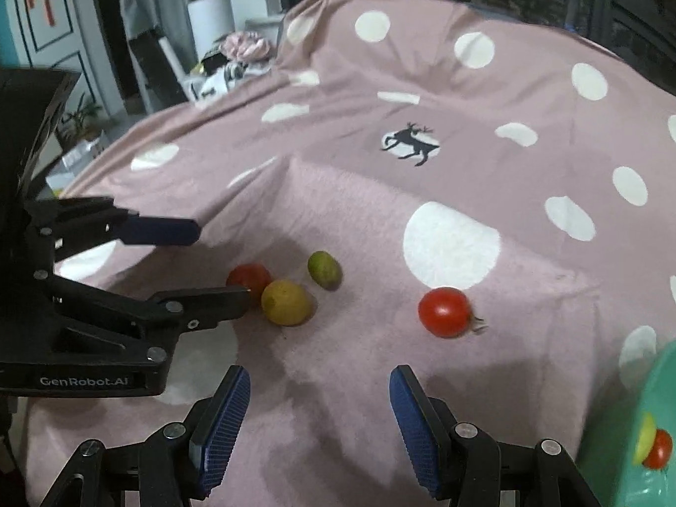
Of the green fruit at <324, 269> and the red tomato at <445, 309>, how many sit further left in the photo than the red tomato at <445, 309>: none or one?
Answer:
one
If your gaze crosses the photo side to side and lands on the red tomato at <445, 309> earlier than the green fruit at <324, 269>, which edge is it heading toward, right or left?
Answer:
left
